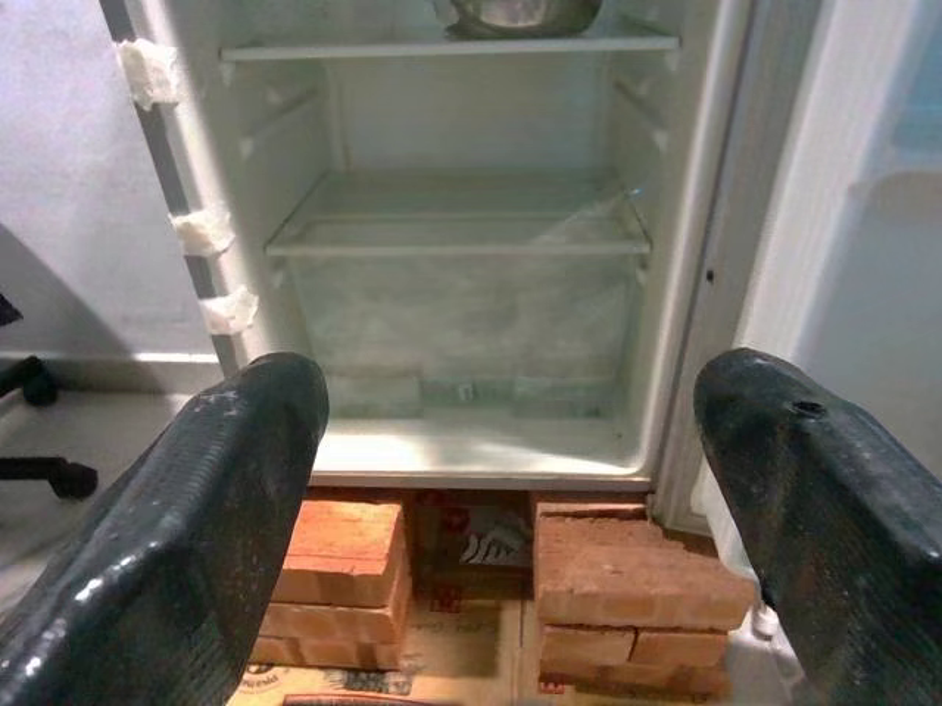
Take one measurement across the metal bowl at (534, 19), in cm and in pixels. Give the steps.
True size ≈ 12.5 cm
Edges: (442, 19), (593, 19)
Apparent size = 593 - 442 = 151 px
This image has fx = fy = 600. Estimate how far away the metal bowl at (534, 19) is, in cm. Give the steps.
Distance = focal length · true size / apparent size = 600 · 12.5 / 151 = 49.7 cm
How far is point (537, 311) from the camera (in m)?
0.63
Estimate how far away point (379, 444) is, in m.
0.68
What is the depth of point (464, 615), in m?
0.76
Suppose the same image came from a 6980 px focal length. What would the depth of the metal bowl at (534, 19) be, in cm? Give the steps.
Distance = focal length · true size / apparent size = 6980 · 12.5 / 151 = 577.8 cm
